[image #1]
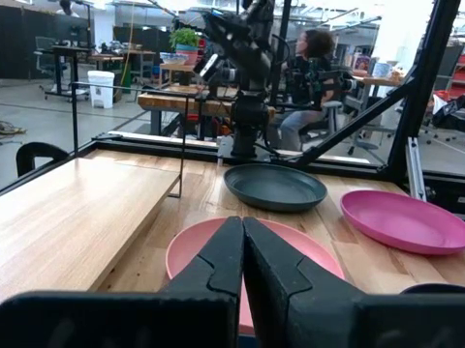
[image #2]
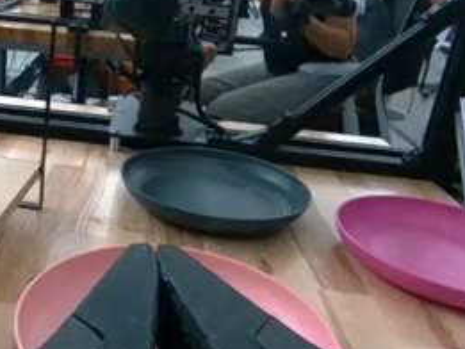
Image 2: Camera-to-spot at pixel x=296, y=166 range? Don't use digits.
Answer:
Seventy-nine centimetres
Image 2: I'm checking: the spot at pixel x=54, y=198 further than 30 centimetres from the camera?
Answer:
Yes
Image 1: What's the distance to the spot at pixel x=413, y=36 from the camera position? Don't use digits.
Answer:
Four hundred thirty-five centimetres
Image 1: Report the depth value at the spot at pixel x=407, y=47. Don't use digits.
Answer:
Four hundred thirty-nine centimetres
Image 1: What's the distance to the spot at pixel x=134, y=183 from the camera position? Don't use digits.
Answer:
Forty-nine centimetres
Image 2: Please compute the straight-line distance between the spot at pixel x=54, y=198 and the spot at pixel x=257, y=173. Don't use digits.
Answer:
Twenty-four centimetres
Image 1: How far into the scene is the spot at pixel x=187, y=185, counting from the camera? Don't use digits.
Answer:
Sixty-two centimetres
